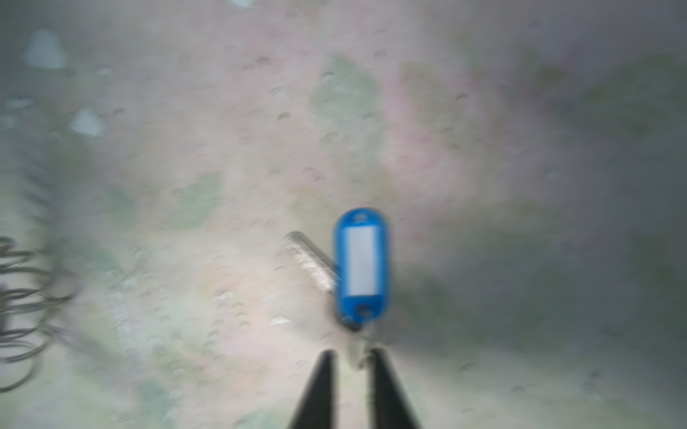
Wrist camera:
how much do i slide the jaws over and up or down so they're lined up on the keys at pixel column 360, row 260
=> Right by 6 mm, up by 26 mm.
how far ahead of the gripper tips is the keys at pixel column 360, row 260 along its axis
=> 28 mm.
